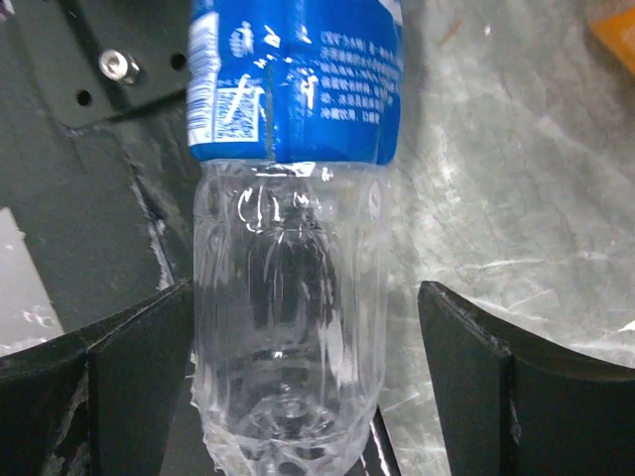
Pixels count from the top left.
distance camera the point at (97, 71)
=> approx. 16.3 cm
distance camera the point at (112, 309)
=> approx. 18.4 cm
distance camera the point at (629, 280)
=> approx. 16.1 cm
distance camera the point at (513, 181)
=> approx. 16.0 cm
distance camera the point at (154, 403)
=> approx. 11.0 cm
